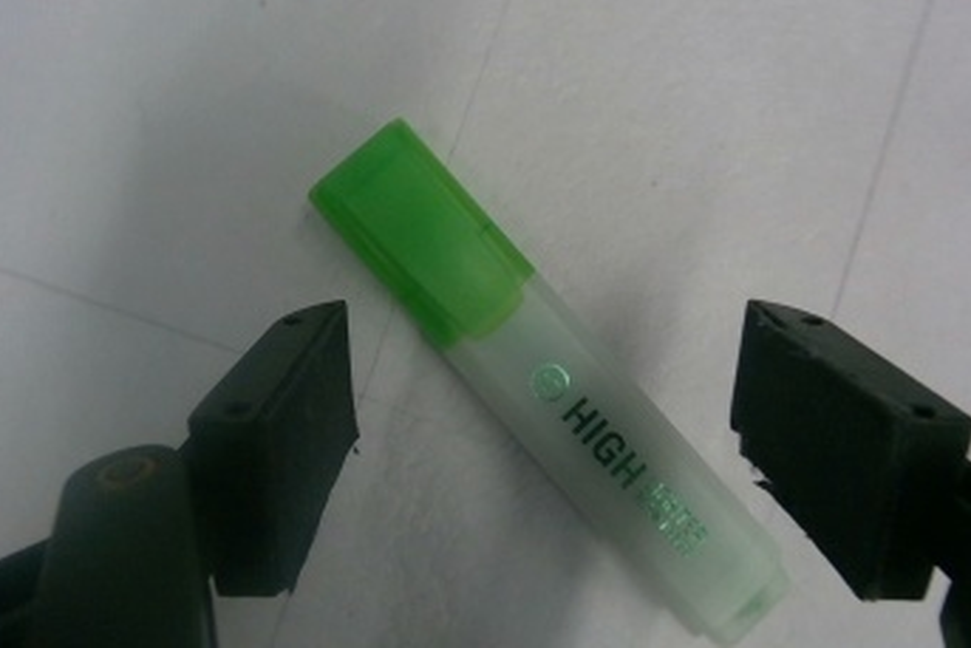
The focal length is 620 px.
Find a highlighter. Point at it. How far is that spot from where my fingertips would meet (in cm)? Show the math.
Where the fingertips would meet: pixel (537, 343), depth ≈ 11.2 cm
Highlighter: pixel (556, 406), depth ≈ 11.6 cm
Forward = object depth − fingertip depth = 11.6 − 11.2 = 0.4 cm
Right of the fingertips ≈ 0.4 cm
Down from the fingertips ≈ 1.2 cm
Total distance = √(forward² + right² + down²) = √(0.4² + 0.4² + 1.2²) = 1.3 cm
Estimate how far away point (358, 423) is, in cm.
12.6
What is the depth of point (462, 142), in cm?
12.9
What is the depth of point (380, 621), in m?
0.126
